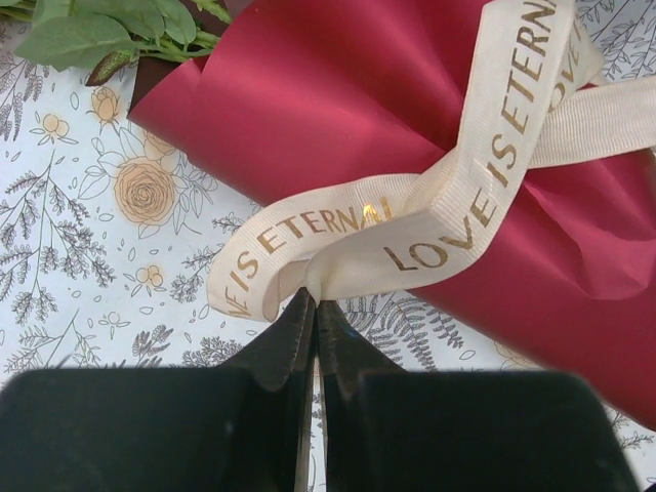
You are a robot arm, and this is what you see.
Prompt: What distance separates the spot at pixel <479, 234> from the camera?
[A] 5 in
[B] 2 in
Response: [A]

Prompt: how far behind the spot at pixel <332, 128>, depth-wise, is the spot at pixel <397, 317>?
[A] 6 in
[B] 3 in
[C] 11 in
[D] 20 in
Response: [B]

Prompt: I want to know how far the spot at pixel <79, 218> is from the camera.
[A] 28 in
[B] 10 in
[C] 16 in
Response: [B]

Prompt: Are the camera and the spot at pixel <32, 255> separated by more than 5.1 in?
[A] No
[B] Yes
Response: [B]

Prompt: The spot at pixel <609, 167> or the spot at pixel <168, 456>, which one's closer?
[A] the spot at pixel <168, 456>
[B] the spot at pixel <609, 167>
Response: [A]

